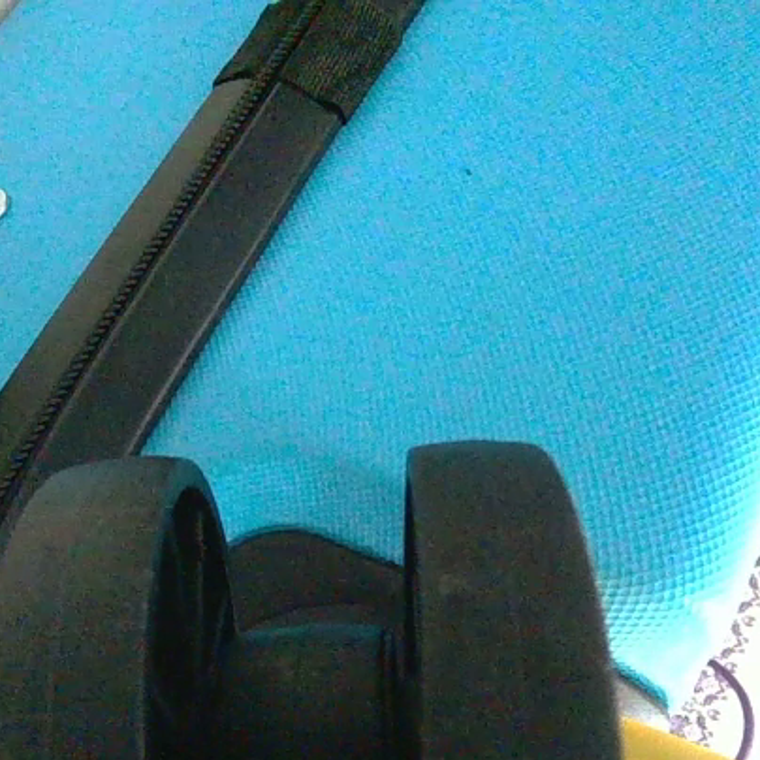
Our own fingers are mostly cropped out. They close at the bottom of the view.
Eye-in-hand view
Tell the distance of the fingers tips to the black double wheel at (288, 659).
around 21 mm
